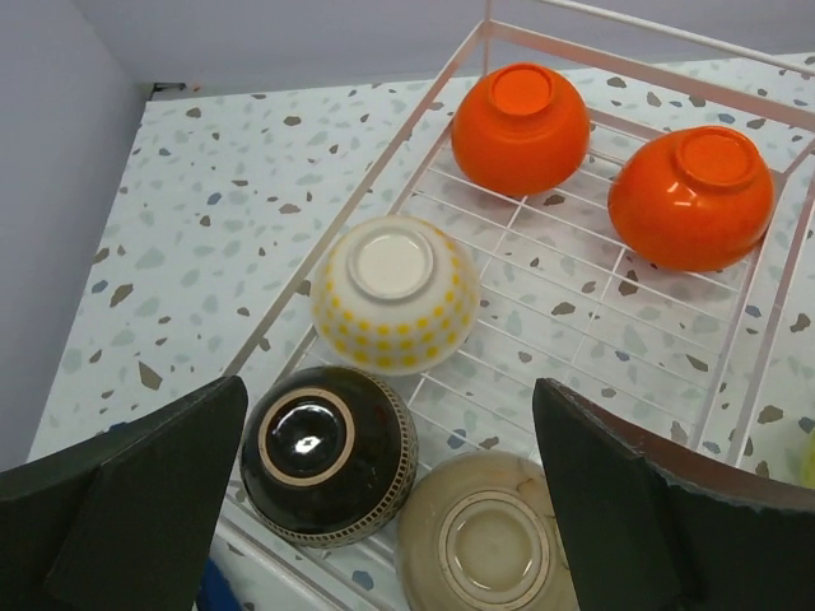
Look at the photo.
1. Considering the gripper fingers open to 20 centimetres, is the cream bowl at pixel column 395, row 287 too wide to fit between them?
no
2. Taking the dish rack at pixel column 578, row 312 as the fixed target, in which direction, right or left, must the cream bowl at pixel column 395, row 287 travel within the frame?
right
